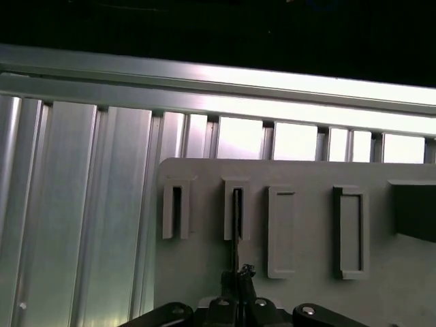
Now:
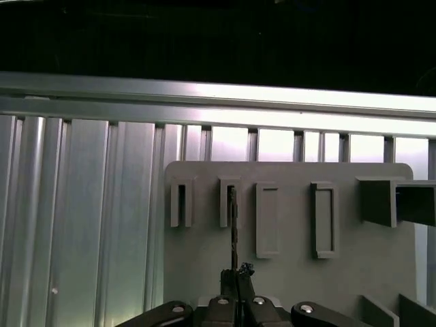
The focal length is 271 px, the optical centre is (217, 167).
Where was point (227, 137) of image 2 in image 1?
[238, 131]
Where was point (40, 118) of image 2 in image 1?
[16, 99]
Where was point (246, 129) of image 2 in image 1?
[260, 122]
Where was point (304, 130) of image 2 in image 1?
[330, 126]
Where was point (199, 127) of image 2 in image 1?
[204, 117]
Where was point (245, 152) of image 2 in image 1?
[258, 149]
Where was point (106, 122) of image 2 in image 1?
[94, 106]
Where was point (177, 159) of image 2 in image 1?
[176, 154]
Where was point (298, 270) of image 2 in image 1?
[316, 293]
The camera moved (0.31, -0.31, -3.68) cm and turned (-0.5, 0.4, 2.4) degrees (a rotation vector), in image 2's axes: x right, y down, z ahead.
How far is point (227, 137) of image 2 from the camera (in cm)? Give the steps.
Match in image 1: (238, 131)
Lens distortion: small
With the camera's turn undone = (238, 131) rotated by (0.5, -0.4, -2.4) degrees = (235, 128)
Disparity in y = 128 - 137 = -9 px, too small to triangulate
Estimated depth: about 22.9 cm
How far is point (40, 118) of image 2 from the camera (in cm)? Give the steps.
Match in image 1: (16, 99)
Lens distortion: small
With the camera's turn undone = (16, 99) rotated by (0.5, -0.4, -2.4) degrees = (10, 105)
Disparity in x = 10 - 40 = -30 px
Pixels from centre = 10 - 217 = -207 px
Depth = (focal length * move right - pixels from centre * move ahead) / disparity = (271 * 0.31 - (-207) * (-3.68)) / (-30) = (84.01 - 761.76) / (-30) = -677.75 / (-30) = 22.6 cm
